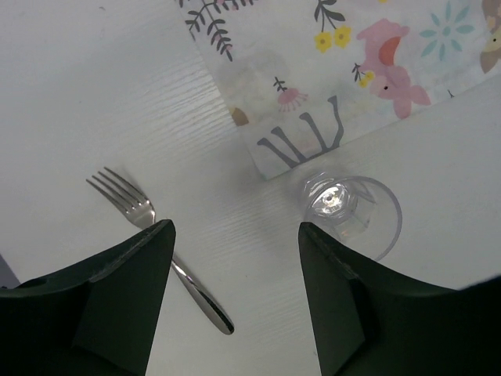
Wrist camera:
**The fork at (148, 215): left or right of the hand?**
I'd say left.

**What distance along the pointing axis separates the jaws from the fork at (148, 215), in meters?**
It's 0.074 m.

